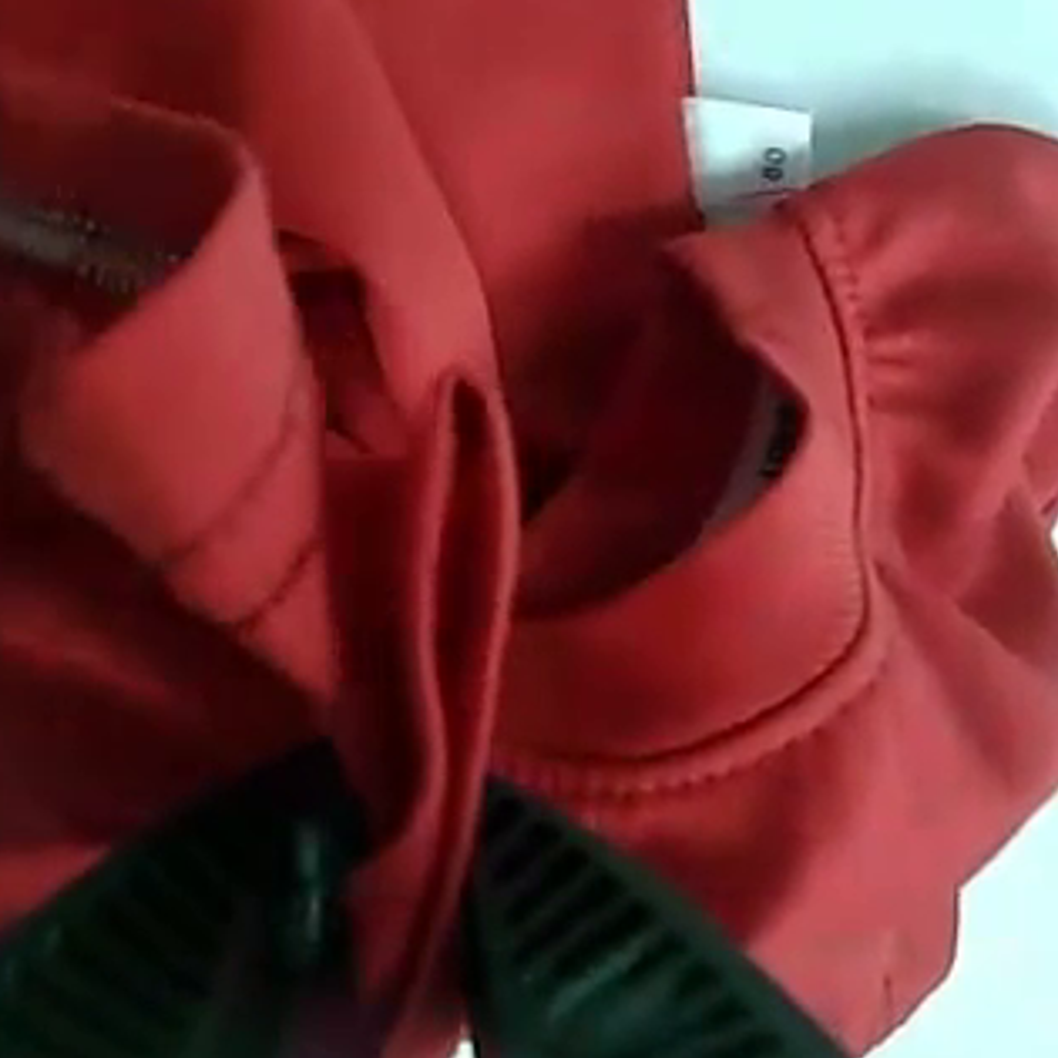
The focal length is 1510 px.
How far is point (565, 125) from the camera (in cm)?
20.0
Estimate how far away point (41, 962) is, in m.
0.102
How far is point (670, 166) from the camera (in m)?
0.204
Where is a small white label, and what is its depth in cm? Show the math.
Pixel: (750, 152)
Opposite edges: (693, 159), (811, 159)
Size in the image = 811 − 693 = 118 px
True size ≈ 1.7 cm
Depth = focal length × true size / size in the image = 1510 × 1.7 / 118 = 21.8 cm
